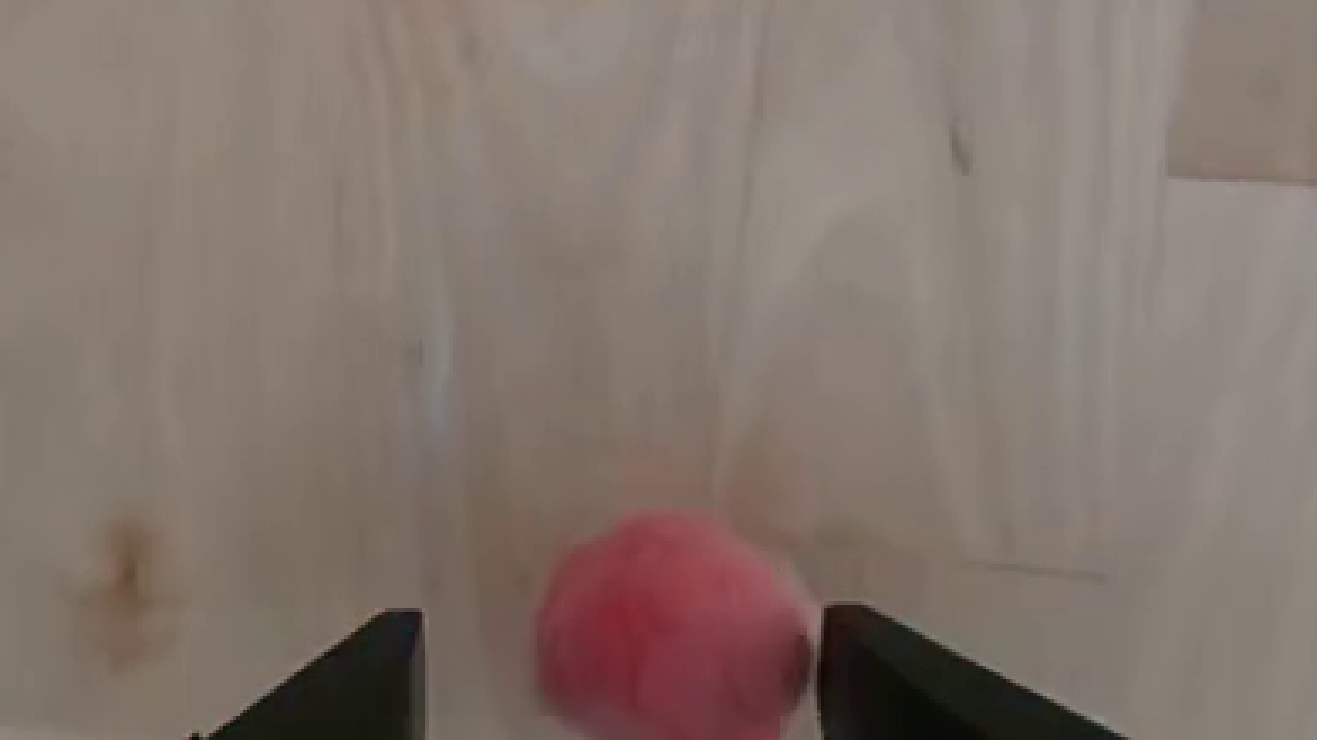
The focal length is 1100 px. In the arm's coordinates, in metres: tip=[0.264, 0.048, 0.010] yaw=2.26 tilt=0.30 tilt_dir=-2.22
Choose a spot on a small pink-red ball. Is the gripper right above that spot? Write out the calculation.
Small pink-red ball: pixel (677, 647)
Where the gripper would land: (618, 630)
Offset right in the picture ≈ 0.007 m
Offset up in the picture ≈ -0.002 m
Picture right, in the arm's axes = (cos(yaw), sin(yaw)) = (cos(2.26), sin(2.26)) = (-0.636, 0.772)
Picture up, in the arm's axes = (-sin(yaw), cos(yaw)) = (-0.772, -0.636)
Move = offset right · picture right + offset up · picture up = 0.007 · (-0.636, 0.772) + (-0.002) · (-0.772, -0.636) = (-0.003, 0.007) m
New position = tip + move = (0.264, 0.048) + (-0.003, 0.007) = (0.261, 0.055) m
Distance to move = √((-0.003)² + 0.007²) = 0.008 m
Lined up (within 0.02 m)? 0.008 < 0.02, so yes
